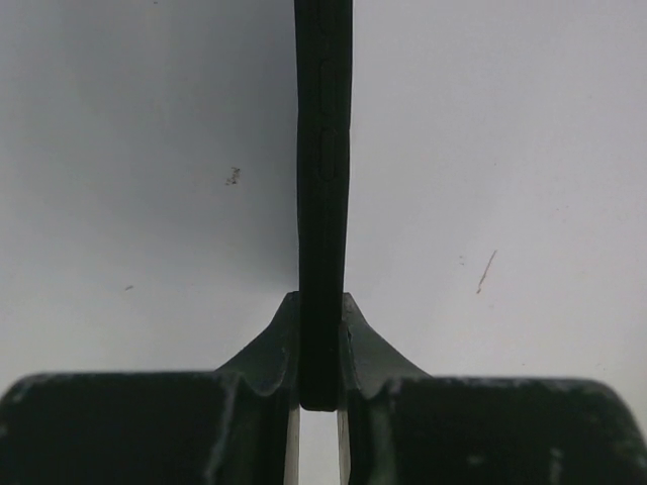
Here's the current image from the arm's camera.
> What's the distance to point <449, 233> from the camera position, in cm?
Point <449, 233> sits about 19.9 centimeters away.
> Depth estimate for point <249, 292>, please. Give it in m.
Its depth is about 0.184 meters.
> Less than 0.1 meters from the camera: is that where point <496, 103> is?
No.
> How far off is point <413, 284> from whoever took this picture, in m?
Around 0.204 meters.
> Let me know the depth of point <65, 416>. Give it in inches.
Point <65, 416> sits about 1.3 inches away.
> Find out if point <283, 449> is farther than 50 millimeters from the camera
Yes.
